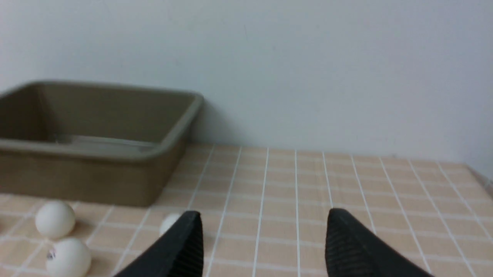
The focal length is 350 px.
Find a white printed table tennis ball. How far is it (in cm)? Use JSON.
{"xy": [55, 216], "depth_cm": 38.3}
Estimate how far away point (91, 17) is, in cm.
55.0
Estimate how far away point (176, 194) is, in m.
0.487
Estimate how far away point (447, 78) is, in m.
0.542
